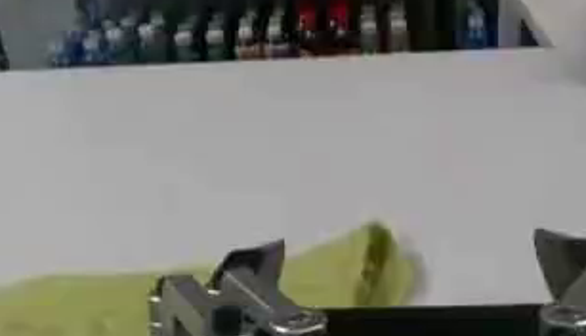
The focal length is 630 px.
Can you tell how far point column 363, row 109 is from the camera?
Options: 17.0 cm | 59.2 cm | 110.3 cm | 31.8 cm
59.2 cm
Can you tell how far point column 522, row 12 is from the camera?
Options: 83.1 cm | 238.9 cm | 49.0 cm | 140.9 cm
83.1 cm
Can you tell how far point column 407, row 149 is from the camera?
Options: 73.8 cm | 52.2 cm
52.2 cm
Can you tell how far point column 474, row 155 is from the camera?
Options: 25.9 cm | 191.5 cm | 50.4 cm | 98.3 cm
50.4 cm
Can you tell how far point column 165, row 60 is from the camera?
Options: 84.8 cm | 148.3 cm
148.3 cm
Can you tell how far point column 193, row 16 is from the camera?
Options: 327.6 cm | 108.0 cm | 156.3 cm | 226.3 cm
156.3 cm
